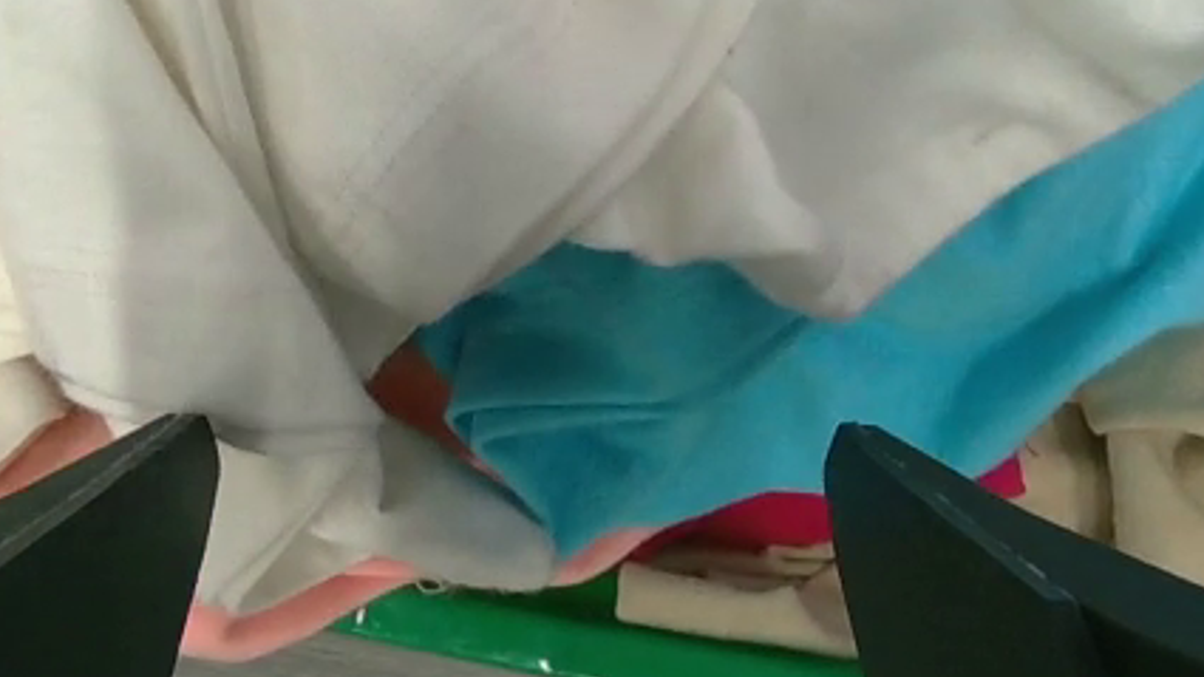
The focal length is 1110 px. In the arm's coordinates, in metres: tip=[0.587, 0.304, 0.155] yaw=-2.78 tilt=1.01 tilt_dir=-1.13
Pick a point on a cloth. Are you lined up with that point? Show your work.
Cloth: at (624, 389)
Where the gripper would land if lowered straight down: (527, 446)
Gap right in the image: about 0.015 m
Gap up in the image: about 0.008 m
Image right, in the arm's axes = (cos(yaw), sin(yaw)) = (cos(-2.78), sin(-2.78)) = (-0.935, -0.354)
Image up, in the arm's axes = (-sin(yaw), cos(yaw)) = (0.354, -0.935)
Move = gap right * image right + gap up * image up = 0.015 * (-0.935, -0.354) + 0.008 * (0.354, -0.935) = (-0.011, -0.013) m
New position = tip + move = (0.587, 0.304) + (-0.011, -0.013) = (0.576, 0.291) m
Distance to move = sqrt((-0.011)^2 + (-0.013)^2) = 0.017 m
Lined up (within 0.02 m)? 0.017 < 0.02, so yes
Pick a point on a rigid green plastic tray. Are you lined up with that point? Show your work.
Rigid green plastic tray: at (562, 635)
Where the gripper would land if lowered straight down: (527, 446)
Gap right in the image: about 0.002 m
Gap up in the image: about -0.035 m
Image right, in the arm's axes = (cos(yaw), sin(yaw)) = (cos(-2.78), sin(-2.78)) = (-0.935, -0.354)
Image up, in the arm's axes = (-sin(yaw), cos(yaw)) = (0.354, -0.935)
Move = gap right * image right + gap up * image up = 0.002 * (-0.935, -0.354) + (-0.035) * (0.354, -0.935) = (-0.014, 0.032) m
New position = tip + move = (0.587, 0.304) + (-0.014, 0.032) = (0.573, 0.336) m
Distance to move = sqrt((-0.014)^2 + 0.032^2) = 0.035 m
Lined up (within 0.02 m)? 0.035 >= 0.02, so no
